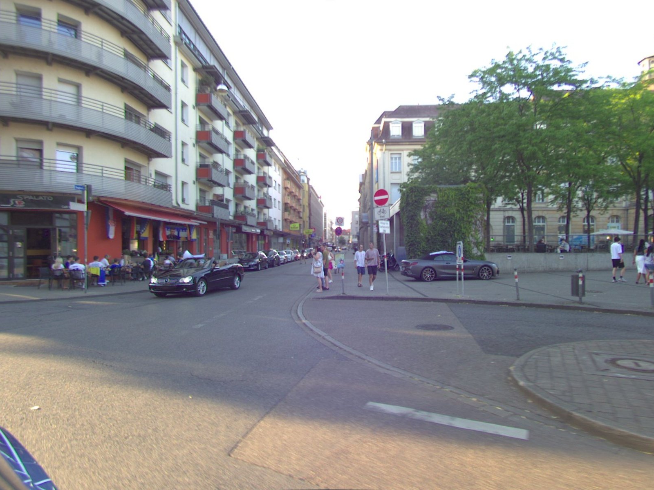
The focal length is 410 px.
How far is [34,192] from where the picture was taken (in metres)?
16.7

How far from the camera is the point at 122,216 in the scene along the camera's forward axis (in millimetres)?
21784

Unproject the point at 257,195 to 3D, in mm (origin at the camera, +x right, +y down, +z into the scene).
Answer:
(-8768, -6109, 51464)

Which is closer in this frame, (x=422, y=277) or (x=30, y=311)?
(x=30, y=311)

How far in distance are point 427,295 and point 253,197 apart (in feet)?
110

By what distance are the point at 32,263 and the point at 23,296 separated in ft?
20.6

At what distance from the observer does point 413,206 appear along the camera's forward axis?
22990mm

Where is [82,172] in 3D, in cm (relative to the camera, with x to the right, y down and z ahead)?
(-1128, -327, 1897)

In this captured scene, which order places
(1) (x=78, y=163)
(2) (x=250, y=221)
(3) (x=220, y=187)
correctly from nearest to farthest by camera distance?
(1) (x=78, y=163), (3) (x=220, y=187), (2) (x=250, y=221)

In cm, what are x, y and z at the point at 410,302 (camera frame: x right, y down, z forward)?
(266, 176, 1284)

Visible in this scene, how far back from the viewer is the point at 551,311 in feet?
34.7

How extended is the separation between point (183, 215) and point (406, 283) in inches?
634

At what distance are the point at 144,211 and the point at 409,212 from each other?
14.9 m

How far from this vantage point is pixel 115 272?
17.6 metres

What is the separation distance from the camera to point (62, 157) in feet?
62.1

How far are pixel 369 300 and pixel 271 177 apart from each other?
51.2 metres

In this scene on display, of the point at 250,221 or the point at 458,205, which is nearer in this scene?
the point at 458,205

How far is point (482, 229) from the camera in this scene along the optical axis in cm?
2285

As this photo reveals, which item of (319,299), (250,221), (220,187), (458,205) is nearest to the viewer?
(319,299)

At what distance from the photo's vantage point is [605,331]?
7.78 m

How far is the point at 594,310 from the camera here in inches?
413

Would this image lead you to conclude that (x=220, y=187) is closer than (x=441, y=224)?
No

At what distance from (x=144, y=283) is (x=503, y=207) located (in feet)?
179
